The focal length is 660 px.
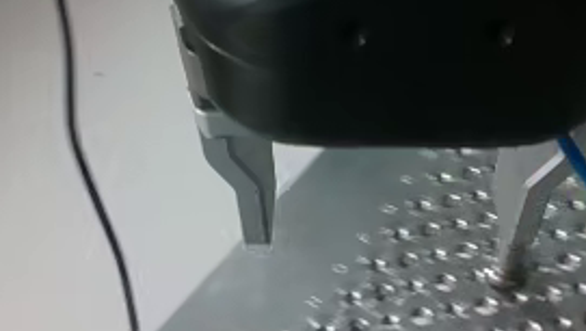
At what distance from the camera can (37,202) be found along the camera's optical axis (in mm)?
354

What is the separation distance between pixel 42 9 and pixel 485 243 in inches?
12.98

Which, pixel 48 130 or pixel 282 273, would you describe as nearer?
pixel 282 273

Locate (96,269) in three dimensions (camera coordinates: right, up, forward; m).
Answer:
(-0.095, -0.051, 0.326)

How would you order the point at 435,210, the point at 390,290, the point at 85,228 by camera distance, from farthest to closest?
the point at 85,228
the point at 435,210
the point at 390,290

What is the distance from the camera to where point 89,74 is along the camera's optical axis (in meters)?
0.404

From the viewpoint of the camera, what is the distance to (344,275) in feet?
0.974

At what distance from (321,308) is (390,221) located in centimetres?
5.5

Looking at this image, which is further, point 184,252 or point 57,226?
point 57,226

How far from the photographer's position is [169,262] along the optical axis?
0.317 metres

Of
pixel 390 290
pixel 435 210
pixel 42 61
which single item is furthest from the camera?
pixel 42 61

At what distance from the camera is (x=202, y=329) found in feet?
0.948

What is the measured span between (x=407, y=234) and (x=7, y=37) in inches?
11.55

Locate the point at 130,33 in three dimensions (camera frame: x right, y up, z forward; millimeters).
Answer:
(-100, 82, 422)

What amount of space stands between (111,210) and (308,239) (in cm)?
10.3

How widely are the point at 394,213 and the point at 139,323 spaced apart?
0.427ft

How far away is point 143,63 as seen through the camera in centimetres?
40.4

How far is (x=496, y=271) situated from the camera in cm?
28.5

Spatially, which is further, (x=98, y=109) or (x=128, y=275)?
(x=98, y=109)

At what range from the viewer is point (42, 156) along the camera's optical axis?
1.224 feet

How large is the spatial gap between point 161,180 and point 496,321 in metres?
0.181

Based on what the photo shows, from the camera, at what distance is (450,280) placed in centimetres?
29.0

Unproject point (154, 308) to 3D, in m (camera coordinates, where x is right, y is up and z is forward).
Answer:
(-0.063, -0.065, 0.303)
